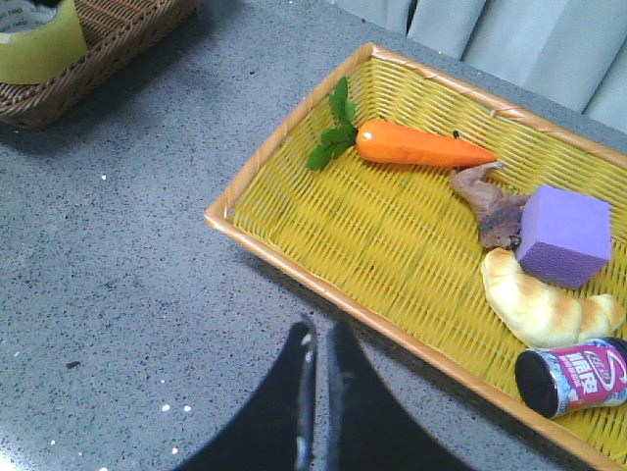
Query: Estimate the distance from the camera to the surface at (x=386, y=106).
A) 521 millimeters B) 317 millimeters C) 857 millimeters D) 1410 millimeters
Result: A)
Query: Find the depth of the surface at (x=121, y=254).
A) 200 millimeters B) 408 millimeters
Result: B)
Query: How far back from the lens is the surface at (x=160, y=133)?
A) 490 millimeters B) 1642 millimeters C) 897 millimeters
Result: A)
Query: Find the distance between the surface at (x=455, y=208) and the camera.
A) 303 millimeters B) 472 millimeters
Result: B)
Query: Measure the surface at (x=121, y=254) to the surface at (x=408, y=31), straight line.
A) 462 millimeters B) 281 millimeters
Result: A)
